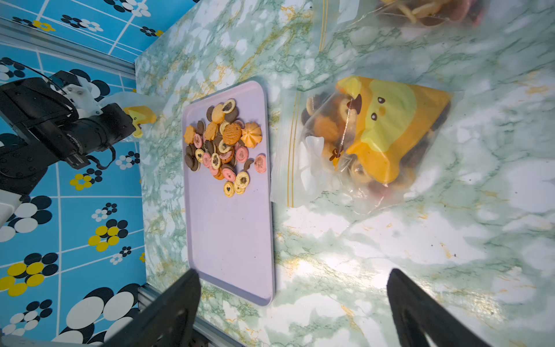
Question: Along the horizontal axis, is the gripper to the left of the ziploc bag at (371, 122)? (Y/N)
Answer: Y.

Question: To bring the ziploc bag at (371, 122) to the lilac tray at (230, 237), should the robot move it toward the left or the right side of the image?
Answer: Left.

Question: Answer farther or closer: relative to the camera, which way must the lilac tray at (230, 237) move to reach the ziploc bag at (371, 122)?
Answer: Closer.

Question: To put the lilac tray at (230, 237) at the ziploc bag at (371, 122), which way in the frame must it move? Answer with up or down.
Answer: Up.

